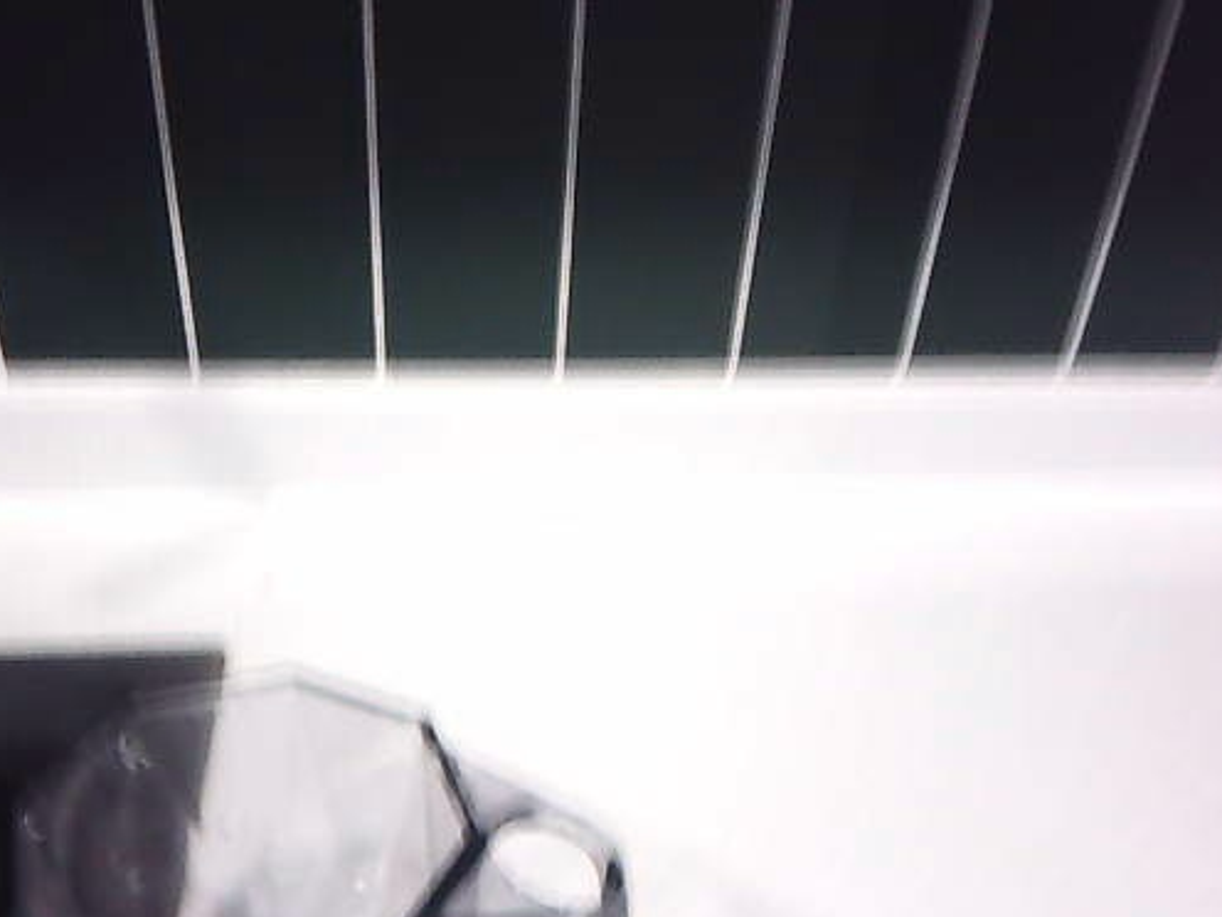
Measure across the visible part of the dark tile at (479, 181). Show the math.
True size ~ 7.0 cm
Edge pixels: (383, 181), (560, 181)
Size in pixels = 560 - 383 = 177 px
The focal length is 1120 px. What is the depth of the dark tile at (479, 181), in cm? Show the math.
Depth = focal length * true size / size in pixels = 1120 * 7.0 / 177 = 44.3 cm
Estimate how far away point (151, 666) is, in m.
0.382
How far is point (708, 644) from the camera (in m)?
0.414
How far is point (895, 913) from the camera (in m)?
0.308
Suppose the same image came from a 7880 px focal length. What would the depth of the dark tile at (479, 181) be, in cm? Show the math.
Depth = focal length * true size / size in pixels = 7880 * 7.0 / 177 = 311.6 cm
